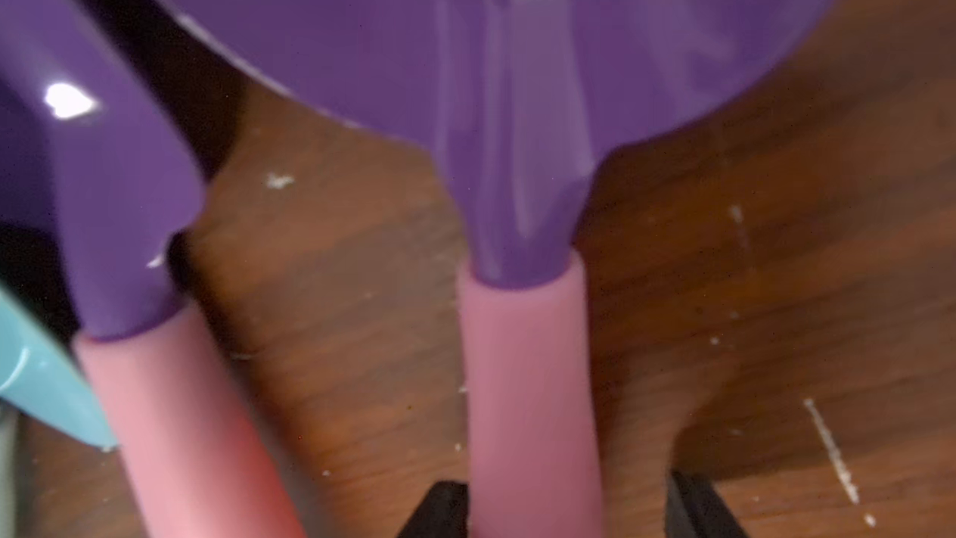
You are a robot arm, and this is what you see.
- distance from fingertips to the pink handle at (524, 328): 4 centimeters
